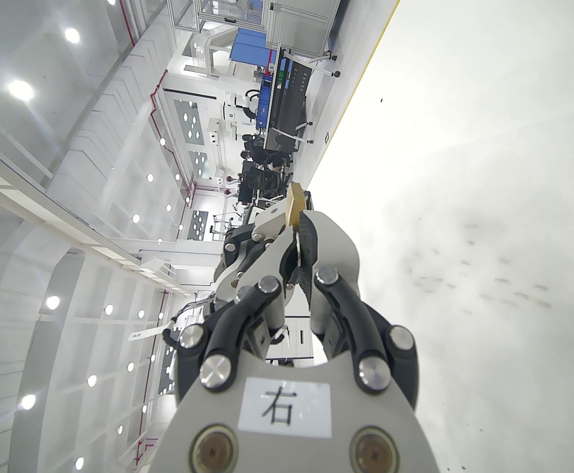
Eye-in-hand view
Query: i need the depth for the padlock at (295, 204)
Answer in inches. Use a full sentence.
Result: The distance from the camera to the padlock at (295, 204) is 5.5in.
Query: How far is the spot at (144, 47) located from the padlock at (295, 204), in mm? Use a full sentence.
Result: Going straight from the spot at (144, 47) to the padlock at (295, 204) covers 5136mm.
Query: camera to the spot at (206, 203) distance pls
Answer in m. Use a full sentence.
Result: The camera sees the spot at (206, 203) at a depth of 6.161m.
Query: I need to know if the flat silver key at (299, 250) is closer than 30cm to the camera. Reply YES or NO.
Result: YES
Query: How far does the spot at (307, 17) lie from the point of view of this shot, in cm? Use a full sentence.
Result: The distance between the lens and the spot at (307, 17) is 230.0cm.
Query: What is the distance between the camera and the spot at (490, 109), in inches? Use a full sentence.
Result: The spot at (490, 109) is at a depth of 5.9in.
